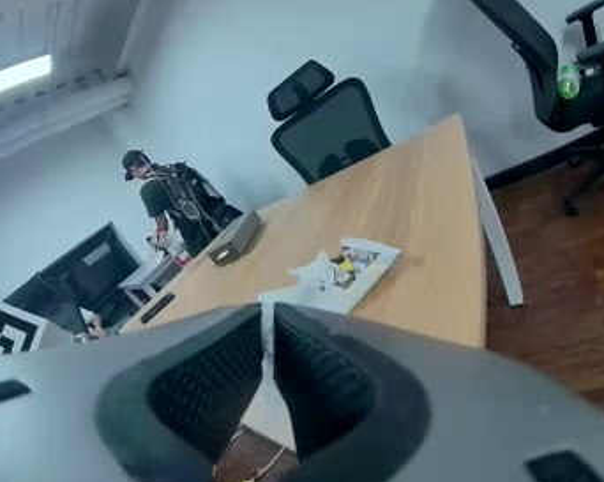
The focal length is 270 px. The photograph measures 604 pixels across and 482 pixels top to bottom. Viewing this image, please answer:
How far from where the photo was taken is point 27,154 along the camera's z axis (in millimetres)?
1919

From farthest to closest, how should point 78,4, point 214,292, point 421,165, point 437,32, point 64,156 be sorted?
point 64,156 → point 78,4 → point 437,32 → point 214,292 → point 421,165

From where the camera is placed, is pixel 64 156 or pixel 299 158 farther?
pixel 64 156

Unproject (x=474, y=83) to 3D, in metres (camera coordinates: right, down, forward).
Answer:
(0.938, -0.764, 1.133)

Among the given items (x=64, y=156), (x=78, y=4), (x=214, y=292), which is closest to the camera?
(x=214, y=292)

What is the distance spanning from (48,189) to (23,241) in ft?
2.03

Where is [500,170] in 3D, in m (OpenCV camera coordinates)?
(1.193, -0.357, 1.386)

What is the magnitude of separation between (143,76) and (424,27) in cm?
253.6

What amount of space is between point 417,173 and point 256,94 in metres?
1.61

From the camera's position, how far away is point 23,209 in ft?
6.36

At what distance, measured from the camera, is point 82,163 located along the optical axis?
7.729 ft

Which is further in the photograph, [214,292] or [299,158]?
[299,158]

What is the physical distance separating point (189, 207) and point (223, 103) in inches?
37.92

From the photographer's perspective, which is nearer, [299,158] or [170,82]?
[299,158]

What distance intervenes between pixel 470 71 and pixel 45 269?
12.761ft

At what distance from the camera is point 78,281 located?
7.748 feet

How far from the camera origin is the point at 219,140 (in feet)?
7.24

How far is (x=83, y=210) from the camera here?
239.0cm

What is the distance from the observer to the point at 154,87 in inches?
82.23

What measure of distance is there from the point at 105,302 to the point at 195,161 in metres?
1.88

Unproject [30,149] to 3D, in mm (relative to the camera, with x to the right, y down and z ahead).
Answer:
(-2976, -838, 1941)

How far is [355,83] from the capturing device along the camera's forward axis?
109.3 centimetres

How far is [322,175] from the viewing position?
1.28 m
